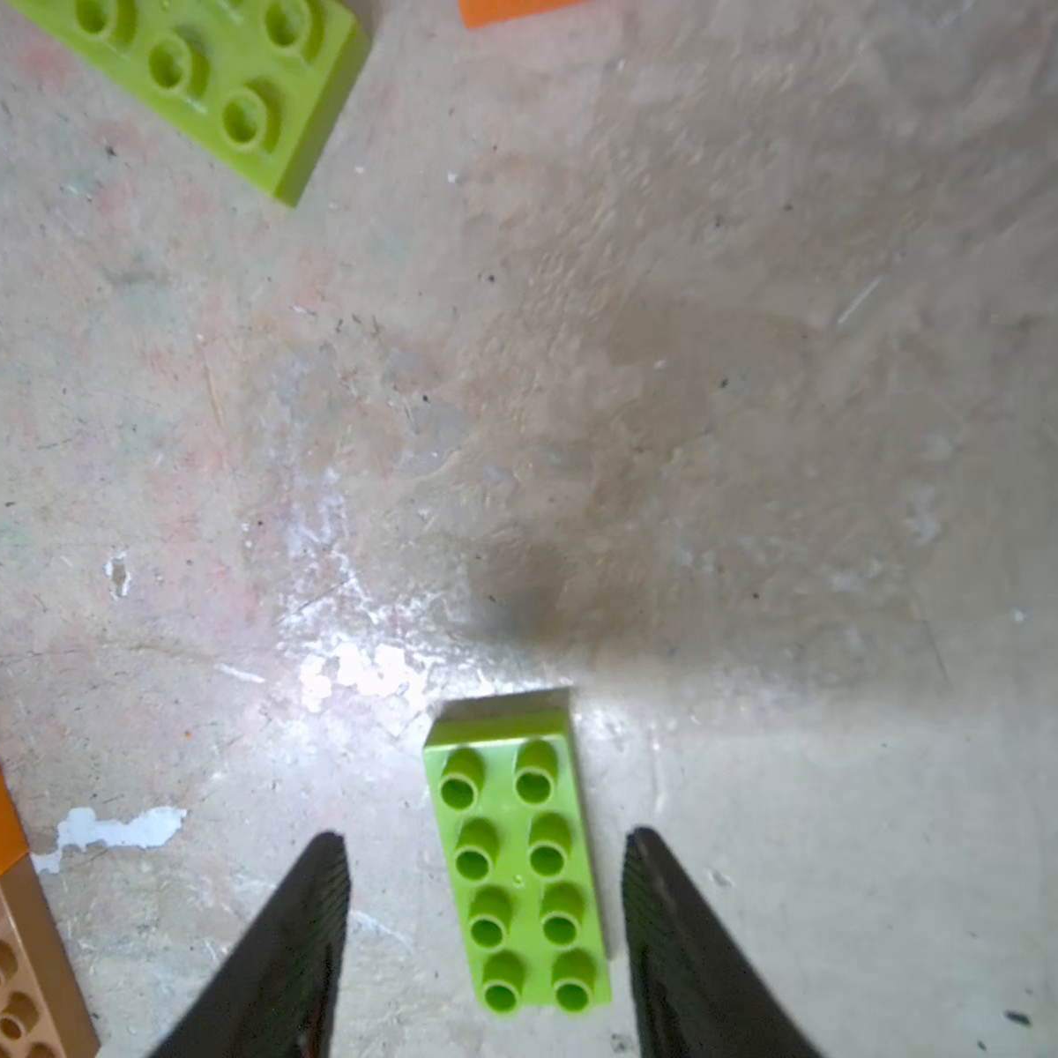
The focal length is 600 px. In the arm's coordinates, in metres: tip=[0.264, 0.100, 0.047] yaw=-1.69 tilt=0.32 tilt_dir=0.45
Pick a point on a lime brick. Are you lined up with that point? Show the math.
Lime brick: at (516, 878)
Spot straight below the gripper: (508, 762)
Error right in the image: about 0.001 m
Error up in the image: about -0.027 m
Image right, in the arm's axes = (cos(yaw), sin(yaw)) = (cos(-1.69), sin(-1.69)) = (-0.119, -0.993)
Image up, in the arm's axes = (-sin(yaw), cos(yaw)) = (0.993, -0.119)
Move = error right * image right + error up * image up = 0.001 * (-0.119, -0.993) + (-0.027) * (0.993, -0.119) = (-0.027, 0.002) m
Target = tip + move = (0.264, 0.100) + (-0.027, 0.002) = (0.237, 0.102) m
Length of the move = sqrt((-0.027)^2 + 0.002^2) = 0.027 m
Lined up (within 0.02 m)? 0.027 >= 0.02, so no
